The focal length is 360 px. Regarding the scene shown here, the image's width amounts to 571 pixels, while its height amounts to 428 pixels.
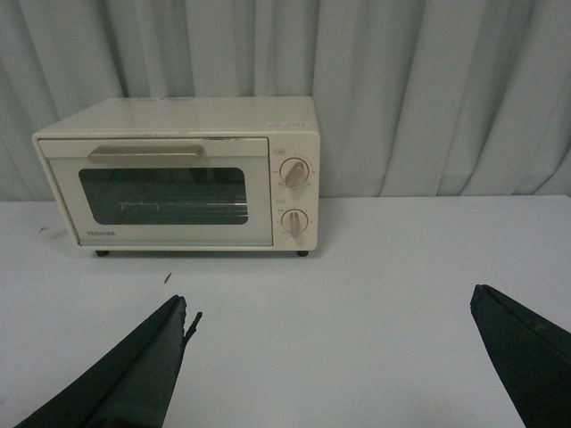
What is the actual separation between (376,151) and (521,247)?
286mm

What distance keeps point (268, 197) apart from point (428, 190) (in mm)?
362

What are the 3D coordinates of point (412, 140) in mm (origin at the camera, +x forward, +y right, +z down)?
(617, 220, -136)

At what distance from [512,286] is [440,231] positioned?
15.5 cm

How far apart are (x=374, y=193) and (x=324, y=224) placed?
0.419 ft

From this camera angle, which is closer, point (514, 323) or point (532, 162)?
point (514, 323)

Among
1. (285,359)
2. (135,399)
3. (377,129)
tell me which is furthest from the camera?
(377,129)

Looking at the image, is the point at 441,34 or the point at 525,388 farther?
the point at 441,34

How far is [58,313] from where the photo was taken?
0.442 m

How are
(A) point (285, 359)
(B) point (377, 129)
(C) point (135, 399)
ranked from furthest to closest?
(B) point (377, 129)
(A) point (285, 359)
(C) point (135, 399)

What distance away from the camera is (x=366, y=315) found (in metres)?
0.442

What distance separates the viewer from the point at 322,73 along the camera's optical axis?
55.5 centimetres

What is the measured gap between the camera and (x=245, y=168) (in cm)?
44.6

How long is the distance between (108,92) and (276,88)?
0.274m

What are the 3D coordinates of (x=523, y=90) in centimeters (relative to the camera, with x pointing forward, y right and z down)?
(56.6, 38.2, -20.6)

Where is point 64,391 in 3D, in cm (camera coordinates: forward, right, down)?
(6.6, -4.2, 3.3)

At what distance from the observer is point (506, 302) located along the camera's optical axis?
8.8cm

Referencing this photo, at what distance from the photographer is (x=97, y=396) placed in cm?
6.5

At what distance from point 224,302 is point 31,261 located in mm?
318

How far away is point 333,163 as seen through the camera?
0.652m

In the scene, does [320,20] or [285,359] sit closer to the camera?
[285,359]

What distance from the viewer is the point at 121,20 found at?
0.523 m

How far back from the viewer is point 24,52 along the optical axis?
54.3 cm
